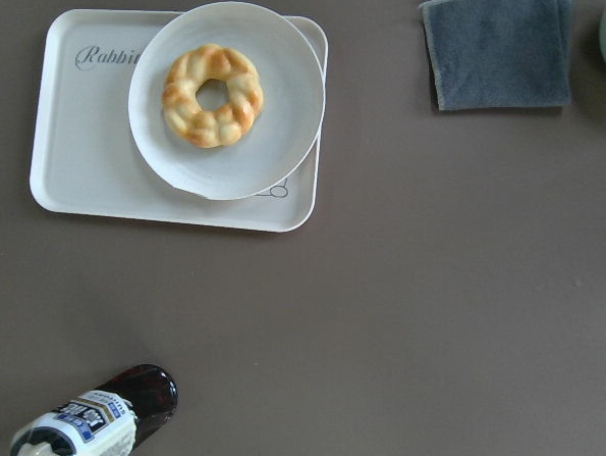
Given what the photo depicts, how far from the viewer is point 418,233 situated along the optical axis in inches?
18.58

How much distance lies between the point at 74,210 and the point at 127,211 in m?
0.057

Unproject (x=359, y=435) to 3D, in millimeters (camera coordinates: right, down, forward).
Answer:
(55, 204, 462)

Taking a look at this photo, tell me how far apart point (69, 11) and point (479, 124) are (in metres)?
0.454

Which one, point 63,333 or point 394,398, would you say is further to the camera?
point 63,333

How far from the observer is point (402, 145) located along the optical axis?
479 millimetres

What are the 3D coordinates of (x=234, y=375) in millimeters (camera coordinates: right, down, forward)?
(-70, 151, 478)

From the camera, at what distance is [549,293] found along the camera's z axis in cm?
45.6

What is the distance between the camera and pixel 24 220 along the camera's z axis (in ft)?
1.680

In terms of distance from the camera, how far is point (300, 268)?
0.480 metres

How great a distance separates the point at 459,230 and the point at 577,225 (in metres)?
0.111

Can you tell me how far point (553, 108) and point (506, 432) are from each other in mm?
317

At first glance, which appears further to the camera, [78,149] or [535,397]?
[78,149]

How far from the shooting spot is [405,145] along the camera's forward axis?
1.572 feet

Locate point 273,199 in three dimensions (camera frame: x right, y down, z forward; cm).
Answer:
(-3.0, -2.9, 48.5)

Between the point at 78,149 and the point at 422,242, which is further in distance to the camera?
the point at 78,149

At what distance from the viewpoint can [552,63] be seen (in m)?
0.468

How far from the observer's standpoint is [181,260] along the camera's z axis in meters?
0.492

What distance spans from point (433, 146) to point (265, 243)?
19.6 cm

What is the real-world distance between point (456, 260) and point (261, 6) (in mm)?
334

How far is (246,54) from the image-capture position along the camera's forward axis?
1.624 feet
